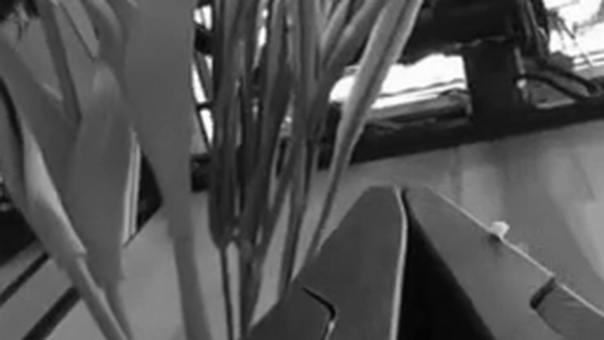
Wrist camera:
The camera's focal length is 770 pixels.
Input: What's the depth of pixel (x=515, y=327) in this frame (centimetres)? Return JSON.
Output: {"answer_cm": 6.8}
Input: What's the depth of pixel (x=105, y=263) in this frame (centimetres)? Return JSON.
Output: {"answer_cm": 21.1}
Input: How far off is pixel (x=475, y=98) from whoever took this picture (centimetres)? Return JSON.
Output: {"answer_cm": 75.6}
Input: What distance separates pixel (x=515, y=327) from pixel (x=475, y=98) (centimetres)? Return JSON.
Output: {"answer_cm": 71.0}
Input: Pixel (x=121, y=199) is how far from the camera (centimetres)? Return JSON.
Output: {"answer_cm": 21.7}
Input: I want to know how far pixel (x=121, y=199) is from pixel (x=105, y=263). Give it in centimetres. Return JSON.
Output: {"answer_cm": 1.8}
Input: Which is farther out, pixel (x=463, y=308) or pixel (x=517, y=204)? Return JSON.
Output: {"answer": "pixel (x=517, y=204)"}
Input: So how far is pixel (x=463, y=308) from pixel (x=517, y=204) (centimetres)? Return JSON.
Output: {"answer_cm": 54.9}
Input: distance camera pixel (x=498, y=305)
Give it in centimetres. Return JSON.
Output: {"answer_cm": 7.2}
